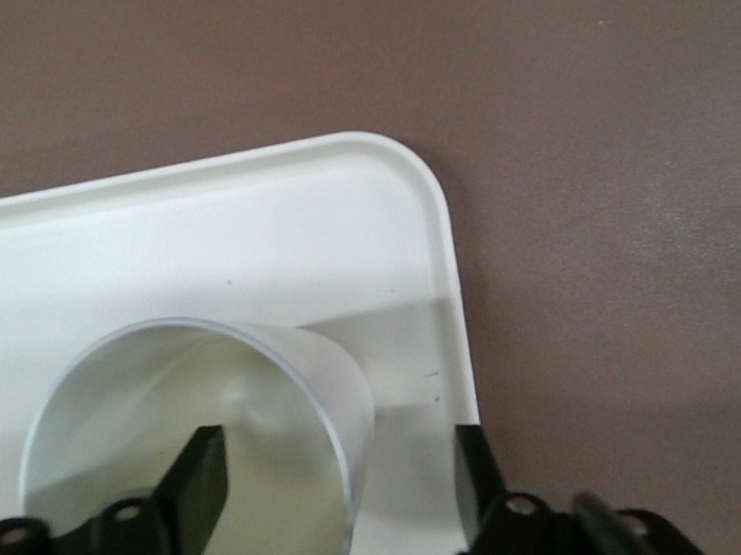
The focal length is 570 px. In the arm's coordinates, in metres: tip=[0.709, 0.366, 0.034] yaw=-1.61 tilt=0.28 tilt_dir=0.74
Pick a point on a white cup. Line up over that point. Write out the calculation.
White cup: at (316, 449)
Spot straight below the gripper: (361, 418)
Gap right in the picture ≈ -0.014 m
Gap up in the picture ≈ -0.010 m
Picture right, in the arm's axes = (cos(yaw), sin(yaw)) = (cos(-1.61), sin(-1.61)) = (-0.039, -0.999)
Picture up, in the arm's axes = (-sin(yaw), cos(yaw)) = (0.999, -0.039)
Move = gap right × picture right + gap up × picture up = -0.014 × (-0.039, -0.999) + (-0.010) × (0.999, -0.039) = (-0.009, 0.014) m
Goal = tip + move = (0.709, 0.366) + (-0.009, 0.014) = (0.700, 0.380) m
Length of the move = √((-0.009)² + 0.014²) = 0.017 m
Already lined up (within 0.02 m)? 0.017 < 0.02, so yes
